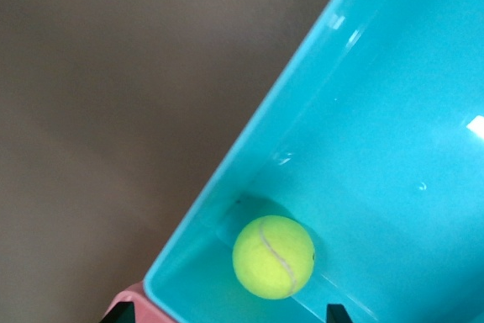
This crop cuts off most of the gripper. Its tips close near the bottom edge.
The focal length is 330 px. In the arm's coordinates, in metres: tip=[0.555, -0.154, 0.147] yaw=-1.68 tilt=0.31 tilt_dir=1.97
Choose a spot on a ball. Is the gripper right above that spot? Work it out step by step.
Ball: at (273, 257)
Spot straight below the gripper: (272, 237)
Offset right in the picture ≈ 0.001 m
Offset up in the picture ≈ -0.013 m
Picture right, in the arm's axes = (cos(yaw), sin(yaw)) = (cos(-1.68), sin(-1.68)) = (-0.109, -0.994)
Picture up, in the arm's axes = (-sin(yaw), cos(yaw)) = (0.994, -0.109)
Move = offset right × picture right + offset up × picture up = 0.001 × (-0.109, -0.994) + (-0.013) × (0.994, -0.109) = (-0.013, 0.000) m
Target = tip + move = (0.555, -0.154) + (-0.013, 0.000) = (0.542, -0.154) m
Length of the move = √((-0.013)² + 0.000²) = 0.013 m
Lined up (within 0.02 m)? 0.013 < 0.02, so yes
